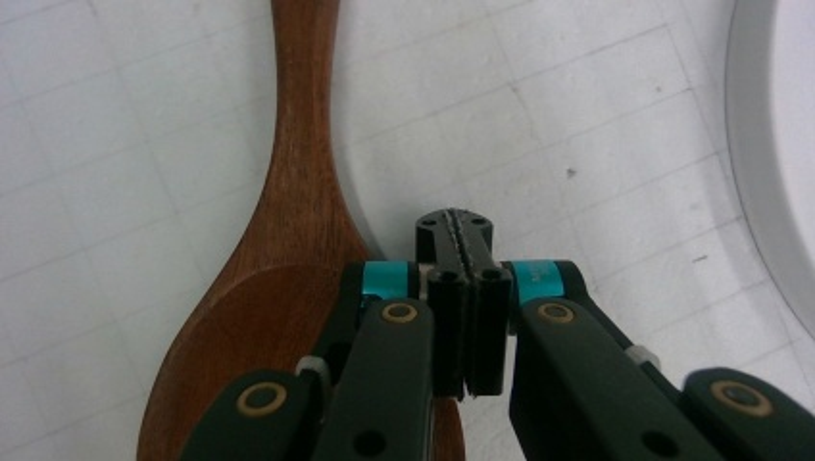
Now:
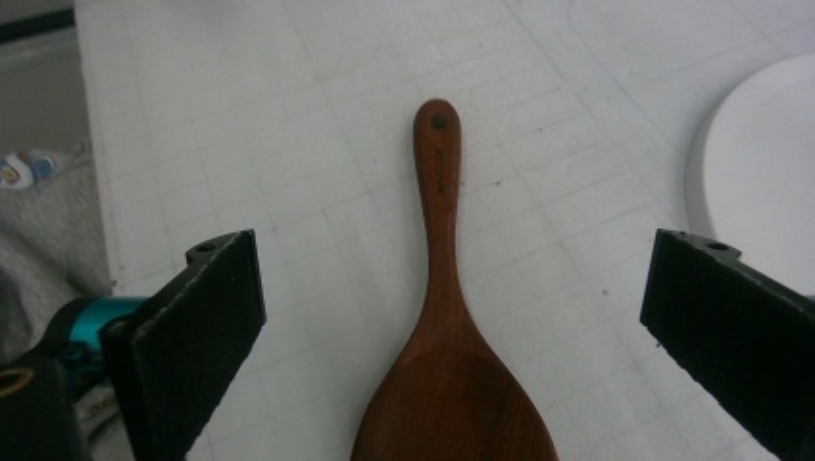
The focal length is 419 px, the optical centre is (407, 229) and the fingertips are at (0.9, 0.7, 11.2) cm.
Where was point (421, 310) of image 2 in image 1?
[260, 197]
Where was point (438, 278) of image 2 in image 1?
[291, 141]
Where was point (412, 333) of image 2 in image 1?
[242, 237]
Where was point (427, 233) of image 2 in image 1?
[277, 55]
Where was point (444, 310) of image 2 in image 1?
[299, 200]
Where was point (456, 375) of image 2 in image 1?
[316, 303]
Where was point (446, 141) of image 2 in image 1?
out of view
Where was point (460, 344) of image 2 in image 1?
[321, 259]
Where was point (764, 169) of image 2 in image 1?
out of view
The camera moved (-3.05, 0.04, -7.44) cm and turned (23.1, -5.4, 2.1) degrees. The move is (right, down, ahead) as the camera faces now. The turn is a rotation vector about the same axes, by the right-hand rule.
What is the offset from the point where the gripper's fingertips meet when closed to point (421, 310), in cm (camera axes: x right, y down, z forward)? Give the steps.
In image 1: (260, 197)
Lens distortion: small
With the camera's turn undone = (260, 197) rotated by (-23.1, 5.4, -2.1) degrees = (299, 375)
Disparity in x = 299 - 421 = -122 px
Pixels from centre = 299 - 407 = -108 px
Depth = (focal length * move right - pixels from centre * move ahead) / disparity = (419 * (-3.05) - (-108) * (-7.44)) / (-122) = (-1277.95 - 803.52) / (-122) = -2081.47 / (-122) = 17.1 cm
Right of the camera = (x - centre x) * depth / focal length = (421 - 407) * 17.1 / 419 = 0.6 cm
Down from the camera = (y - centre y) * depth / focal length = (310 - 229) * 17.1 / 419 = 3.3 cm
Offset = (right, down, depth) - fingertips = (0.6, 3.3, 17.1) - (0.9, 0.7, 11.2) = (-0.3, 2.6, 5.9) cm
Between the fingers? no
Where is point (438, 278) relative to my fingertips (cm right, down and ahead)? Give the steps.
In image 1: (291, 141)
Lens distortion: small
With the camera's turn undone = (291, 141) rotated by (-23.1, 5.4, -2.1) degrees = (333, 316)
Disparity in x = 333 - 438 = -105 px
Pixels from centre = 333 - 407 = -74 px
Depth = (focal length * move right - pixels from centre * move ahead) / disparity = (419 * (-3.05) - (-74) * (-7.44)) / (-105) = (-1277.95 - 550.56) / (-105) = -1828.51 / (-105) = 17.4 cm
Right of the camera = (x - centre x) * depth / focal length = (438 - 407) * 17.4 / 419 = 1.3 cm
Down from the camera = (y - centre y) * depth / focal length = (278 - 229) * 17.4 / 419 = 2.0 cm
Offset = (right, down, depth) - fingertips = (1.3, 2.0, 17.4) - (0.9, 0.7, 11.2) = (0.4, 1.3, 6.2) cm
Between the fingers? no
